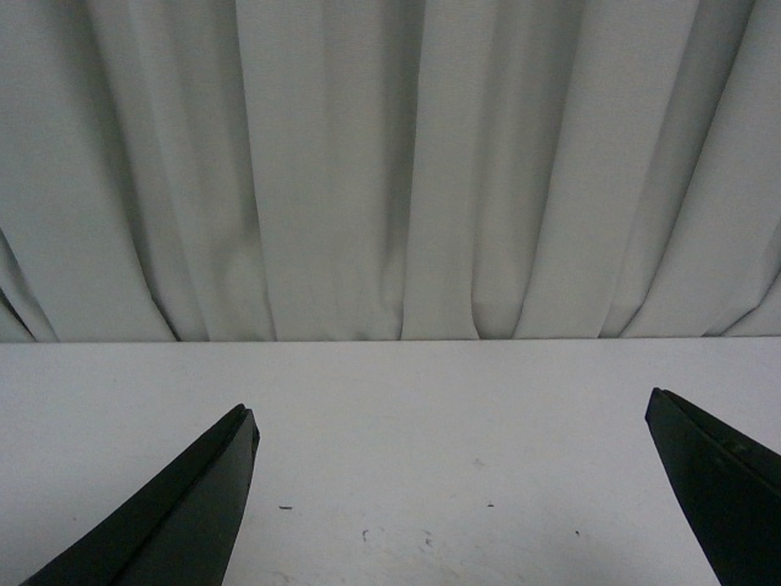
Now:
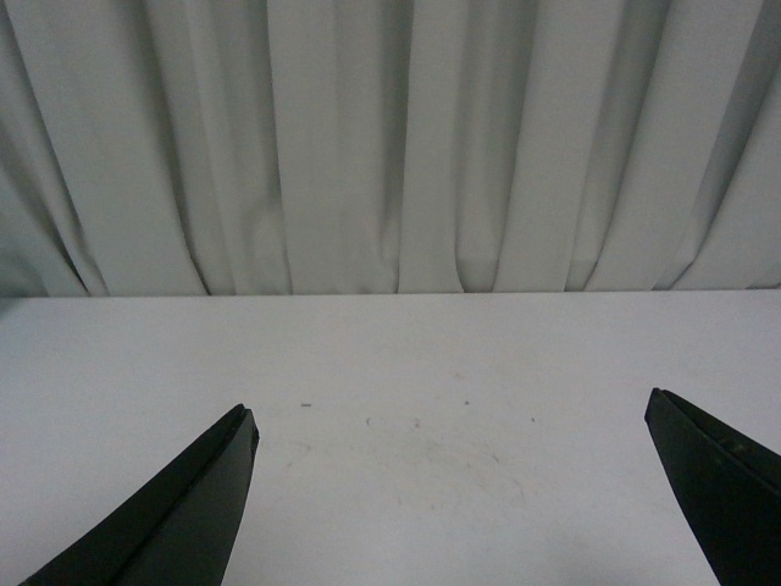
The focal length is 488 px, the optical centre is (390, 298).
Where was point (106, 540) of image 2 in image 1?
on the gripper
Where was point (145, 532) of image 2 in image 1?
on the gripper
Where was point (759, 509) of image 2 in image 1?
on the gripper
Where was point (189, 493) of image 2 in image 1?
on the gripper
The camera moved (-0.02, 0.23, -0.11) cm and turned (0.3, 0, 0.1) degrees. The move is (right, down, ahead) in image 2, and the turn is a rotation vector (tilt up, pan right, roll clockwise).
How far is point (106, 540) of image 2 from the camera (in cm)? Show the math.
Same point in image 1: it moves with the camera, so can't triangulate
Depth ≈ 6.6 cm
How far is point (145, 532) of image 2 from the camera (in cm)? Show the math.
Same point in image 1: it moves with the camera, so can't triangulate
Depth ≈ 6.6 cm
